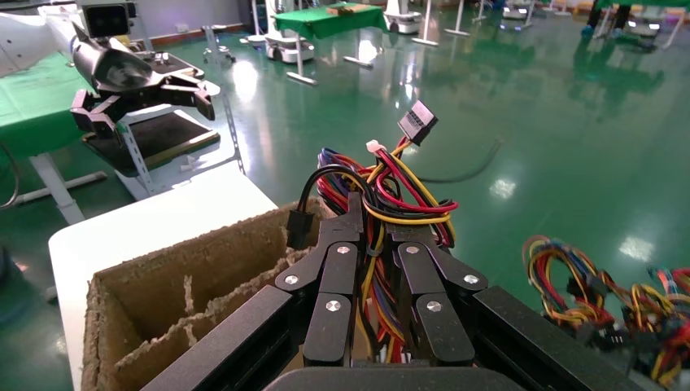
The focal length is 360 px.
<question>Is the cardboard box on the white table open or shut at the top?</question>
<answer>The cardboard box is open at the top.</answer>
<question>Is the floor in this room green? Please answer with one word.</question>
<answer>Yes</answer>
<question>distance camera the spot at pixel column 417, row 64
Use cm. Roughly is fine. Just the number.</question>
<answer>499</answer>
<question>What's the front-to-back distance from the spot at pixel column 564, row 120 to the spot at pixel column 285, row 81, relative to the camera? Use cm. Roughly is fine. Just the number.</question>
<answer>93</answer>
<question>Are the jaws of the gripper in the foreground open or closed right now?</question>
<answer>The gripper is closed around a bundle of cables.</answer>
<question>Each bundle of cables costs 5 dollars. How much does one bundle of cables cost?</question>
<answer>5 dollars</answer>
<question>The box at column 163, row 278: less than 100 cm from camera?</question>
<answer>yes</answer>
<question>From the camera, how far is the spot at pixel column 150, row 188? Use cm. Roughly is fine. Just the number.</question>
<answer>171</answer>
